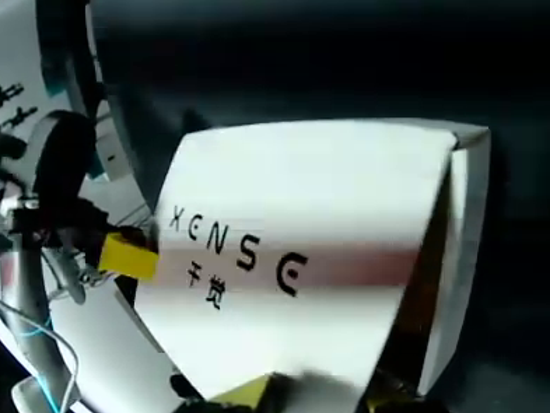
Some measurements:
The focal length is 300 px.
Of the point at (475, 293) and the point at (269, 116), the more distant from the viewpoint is the point at (269, 116).
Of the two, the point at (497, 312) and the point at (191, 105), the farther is the point at (191, 105).
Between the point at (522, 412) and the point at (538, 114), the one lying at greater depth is the point at (522, 412).
